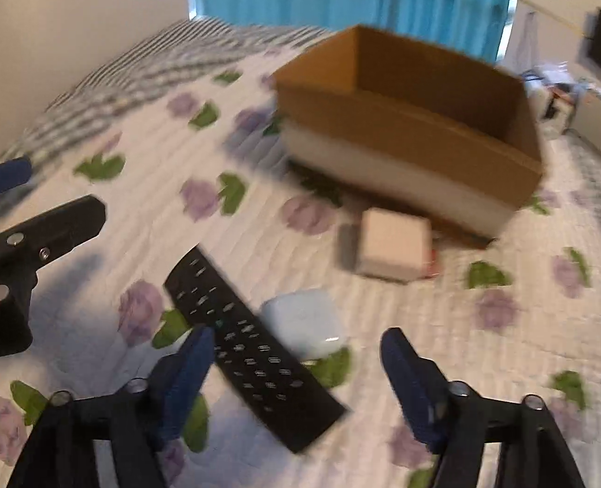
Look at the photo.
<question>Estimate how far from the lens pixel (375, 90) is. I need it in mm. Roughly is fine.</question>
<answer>327 mm</answer>
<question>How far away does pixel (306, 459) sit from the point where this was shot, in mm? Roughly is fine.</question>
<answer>129 mm</answer>
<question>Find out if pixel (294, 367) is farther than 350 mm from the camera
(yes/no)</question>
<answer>No</answer>
